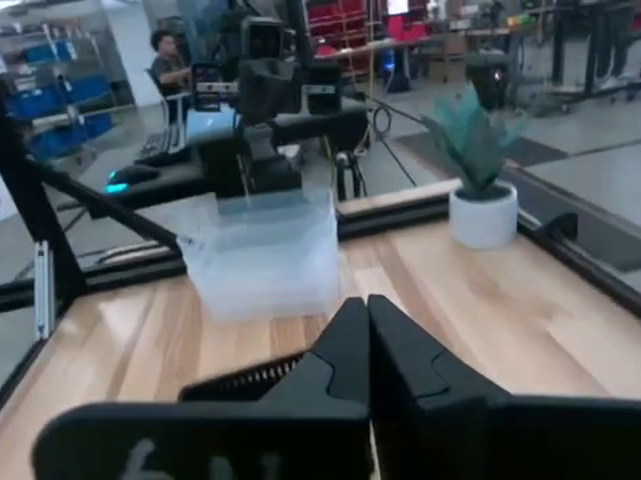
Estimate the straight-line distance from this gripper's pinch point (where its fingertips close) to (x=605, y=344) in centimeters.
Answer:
45.4

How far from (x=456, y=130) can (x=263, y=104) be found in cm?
33.1

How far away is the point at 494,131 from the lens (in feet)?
2.130

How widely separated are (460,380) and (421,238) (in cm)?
71.0

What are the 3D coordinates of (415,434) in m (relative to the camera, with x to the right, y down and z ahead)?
(0.014, 0.029, 0.065)

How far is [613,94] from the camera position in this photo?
4.304m

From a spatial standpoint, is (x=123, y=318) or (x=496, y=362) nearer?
(x=496, y=362)

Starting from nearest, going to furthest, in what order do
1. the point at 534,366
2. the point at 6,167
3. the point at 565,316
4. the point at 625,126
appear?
the point at 534,366 → the point at 565,316 → the point at 6,167 → the point at 625,126

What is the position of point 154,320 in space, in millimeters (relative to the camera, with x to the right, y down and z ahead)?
(-248, 120, 640)

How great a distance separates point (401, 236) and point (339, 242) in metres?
0.111

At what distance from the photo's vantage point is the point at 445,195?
0.872 m

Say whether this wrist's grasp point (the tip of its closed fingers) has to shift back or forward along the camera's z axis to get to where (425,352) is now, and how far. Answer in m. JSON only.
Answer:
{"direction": "back", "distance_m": 0.035}

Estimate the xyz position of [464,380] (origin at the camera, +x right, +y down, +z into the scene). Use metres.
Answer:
(0.021, 0.021, 0.064)

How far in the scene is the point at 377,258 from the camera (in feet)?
2.348

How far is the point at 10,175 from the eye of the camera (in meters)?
0.644

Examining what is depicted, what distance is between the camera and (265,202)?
68.3cm

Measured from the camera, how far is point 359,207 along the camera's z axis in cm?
90.7

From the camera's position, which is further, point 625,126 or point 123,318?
point 625,126

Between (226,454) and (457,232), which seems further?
(457,232)

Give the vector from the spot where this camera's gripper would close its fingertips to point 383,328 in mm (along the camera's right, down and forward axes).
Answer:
(3, -2, -23)

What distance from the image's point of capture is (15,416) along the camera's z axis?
497 millimetres

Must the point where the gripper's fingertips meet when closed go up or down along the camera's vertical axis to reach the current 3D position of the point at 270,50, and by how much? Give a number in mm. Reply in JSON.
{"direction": "up", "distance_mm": 254}

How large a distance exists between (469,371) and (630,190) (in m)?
3.286

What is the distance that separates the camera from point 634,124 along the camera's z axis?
357.1 centimetres

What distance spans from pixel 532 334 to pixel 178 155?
113.7 centimetres

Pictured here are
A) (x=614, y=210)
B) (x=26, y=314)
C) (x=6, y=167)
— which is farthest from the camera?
(x=614, y=210)

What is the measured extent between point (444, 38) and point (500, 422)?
4.289 meters
